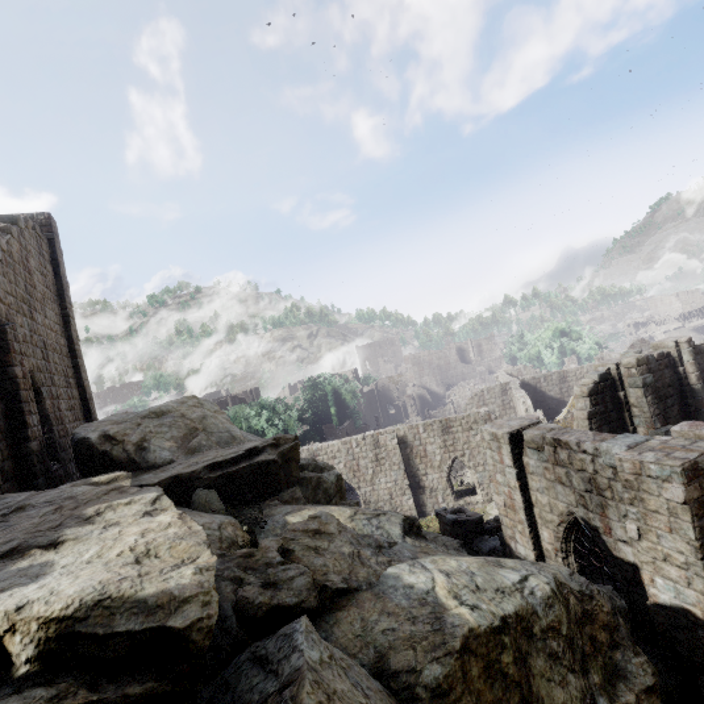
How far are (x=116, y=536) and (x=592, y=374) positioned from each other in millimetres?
19971

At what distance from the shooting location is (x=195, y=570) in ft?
13.8

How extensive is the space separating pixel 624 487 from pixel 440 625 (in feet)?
17.4

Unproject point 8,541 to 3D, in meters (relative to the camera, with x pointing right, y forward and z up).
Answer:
(-4.40, 5.74, -2.43)

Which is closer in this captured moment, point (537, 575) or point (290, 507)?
point (537, 575)

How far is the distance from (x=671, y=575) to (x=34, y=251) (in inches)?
894

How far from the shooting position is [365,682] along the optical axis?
4531 millimetres

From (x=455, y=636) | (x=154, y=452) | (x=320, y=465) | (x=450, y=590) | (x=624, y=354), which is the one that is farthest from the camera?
(x=624, y=354)

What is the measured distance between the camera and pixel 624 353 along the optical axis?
20.3 metres

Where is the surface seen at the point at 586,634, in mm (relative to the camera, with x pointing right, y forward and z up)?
(3519, 6307, -4229)

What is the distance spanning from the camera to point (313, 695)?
365 cm

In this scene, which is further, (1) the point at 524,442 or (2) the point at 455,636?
(1) the point at 524,442

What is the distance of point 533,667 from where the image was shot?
545 cm

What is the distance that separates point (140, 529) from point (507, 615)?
4.85 meters

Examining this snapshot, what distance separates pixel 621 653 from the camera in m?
6.30

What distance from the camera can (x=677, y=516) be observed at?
7409mm

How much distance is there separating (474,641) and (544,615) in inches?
58.1

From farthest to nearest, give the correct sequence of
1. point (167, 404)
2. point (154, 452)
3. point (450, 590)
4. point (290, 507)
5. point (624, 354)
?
point (624, 354) → point (167, 404) → point (154, 452) → point (290, 507) → point (450, 590)

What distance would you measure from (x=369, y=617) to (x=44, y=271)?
19446 millimetres

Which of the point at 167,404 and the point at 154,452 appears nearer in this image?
the point at 154,452

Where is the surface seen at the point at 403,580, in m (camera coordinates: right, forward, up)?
(0.80, 6.54, -3.49)

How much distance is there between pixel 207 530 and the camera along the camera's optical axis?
850 centimetres

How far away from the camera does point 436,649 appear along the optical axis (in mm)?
5052
